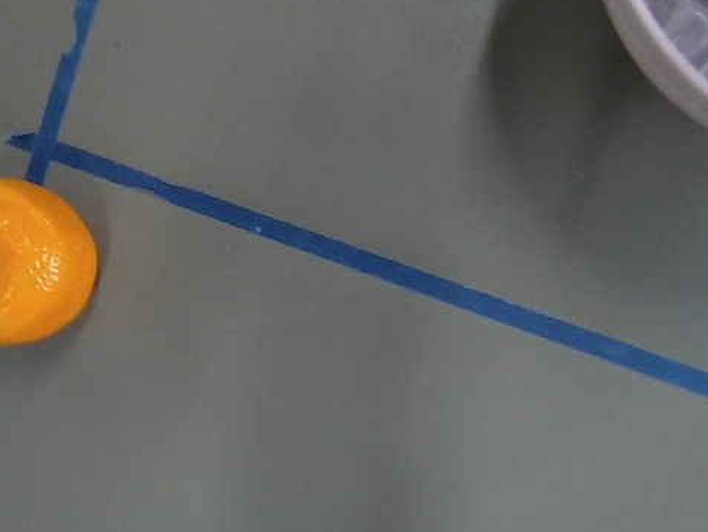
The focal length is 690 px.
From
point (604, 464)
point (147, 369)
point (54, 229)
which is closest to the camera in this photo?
point (54, 229)

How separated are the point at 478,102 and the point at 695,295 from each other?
0.125 meters

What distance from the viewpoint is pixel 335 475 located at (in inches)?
12.63

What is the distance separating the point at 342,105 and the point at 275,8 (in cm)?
5.4

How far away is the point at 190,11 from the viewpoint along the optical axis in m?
0.324

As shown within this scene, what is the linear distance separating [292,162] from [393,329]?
0.090 m

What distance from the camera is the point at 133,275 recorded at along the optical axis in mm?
329

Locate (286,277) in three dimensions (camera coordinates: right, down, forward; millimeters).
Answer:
(-32, 5, 321)

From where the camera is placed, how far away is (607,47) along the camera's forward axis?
30.6 centimetres

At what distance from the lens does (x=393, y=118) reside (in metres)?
0.315

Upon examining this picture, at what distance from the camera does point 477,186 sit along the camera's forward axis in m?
0.312

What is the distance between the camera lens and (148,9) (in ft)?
1.069

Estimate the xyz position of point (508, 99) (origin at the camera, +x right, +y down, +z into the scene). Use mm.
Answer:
(68, -73, 310)

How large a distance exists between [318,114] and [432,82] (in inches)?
2.07

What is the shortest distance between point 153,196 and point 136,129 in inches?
1.29

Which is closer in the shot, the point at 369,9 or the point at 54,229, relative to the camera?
the point at 54,229

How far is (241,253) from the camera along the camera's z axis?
12.73 inches

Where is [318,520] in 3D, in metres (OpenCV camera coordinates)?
(-0.017, 0.121, 0.322)

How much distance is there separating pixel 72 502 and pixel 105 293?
0.350ft

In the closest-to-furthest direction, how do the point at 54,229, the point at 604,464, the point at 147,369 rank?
1. the point at 54,229
2. the point at 604,464
3. the point at 147,369

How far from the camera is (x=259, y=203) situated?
322mm

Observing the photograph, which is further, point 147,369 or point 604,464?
point 147,369
